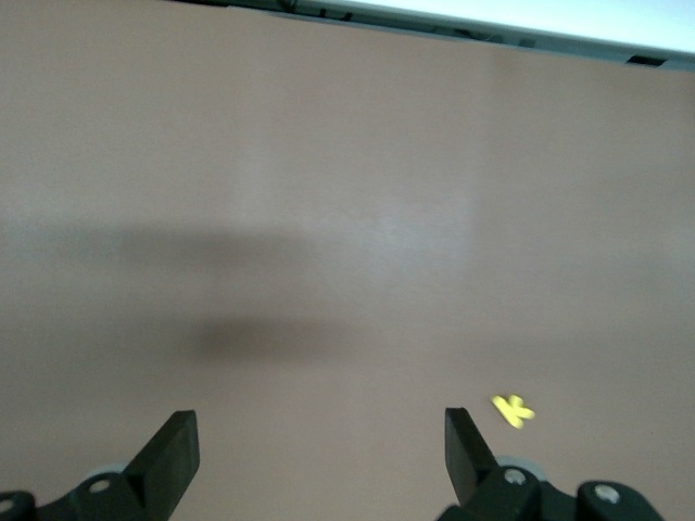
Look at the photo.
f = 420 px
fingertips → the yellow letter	26.8 centimetres
